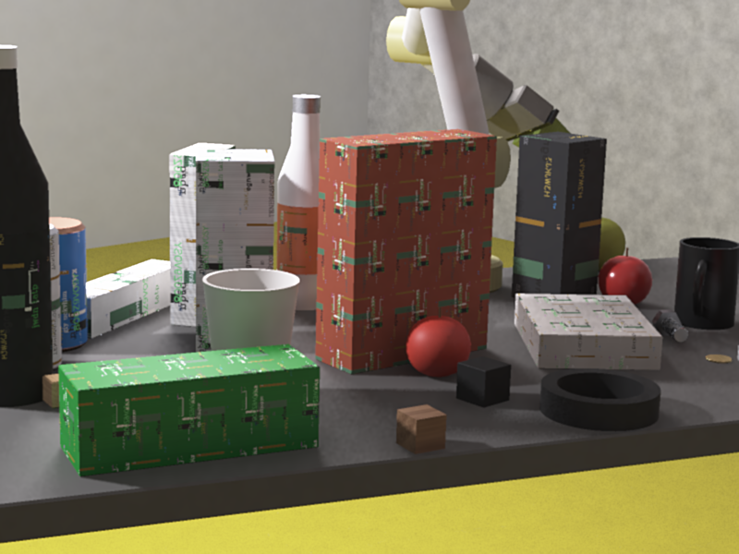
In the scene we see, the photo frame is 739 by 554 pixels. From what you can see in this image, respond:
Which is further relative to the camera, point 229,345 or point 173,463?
point 229,345

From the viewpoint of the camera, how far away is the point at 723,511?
105.50 inches

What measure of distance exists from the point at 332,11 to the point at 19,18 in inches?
52.02

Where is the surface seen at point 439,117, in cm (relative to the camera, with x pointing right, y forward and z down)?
(26.1, 529.3, -59.5)

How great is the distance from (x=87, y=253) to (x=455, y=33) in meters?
3.36

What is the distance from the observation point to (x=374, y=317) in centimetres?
132.6

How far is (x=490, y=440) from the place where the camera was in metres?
1.16

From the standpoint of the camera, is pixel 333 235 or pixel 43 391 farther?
pixel 333 235

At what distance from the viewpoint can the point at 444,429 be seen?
113.1 cm

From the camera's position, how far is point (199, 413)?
108.1 centimetres

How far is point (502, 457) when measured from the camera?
114.3cm

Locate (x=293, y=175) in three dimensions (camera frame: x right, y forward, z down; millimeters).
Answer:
(-82, 1524, -109)

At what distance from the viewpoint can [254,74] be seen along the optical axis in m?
5.14

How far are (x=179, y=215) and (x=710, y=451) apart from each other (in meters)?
0.58

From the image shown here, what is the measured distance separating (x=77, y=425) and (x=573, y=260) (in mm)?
712

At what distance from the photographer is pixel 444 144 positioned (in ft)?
4.38

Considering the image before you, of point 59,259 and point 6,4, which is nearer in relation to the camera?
point 59,259

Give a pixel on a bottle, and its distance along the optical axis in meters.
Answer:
(300, 201), 1.525 meters
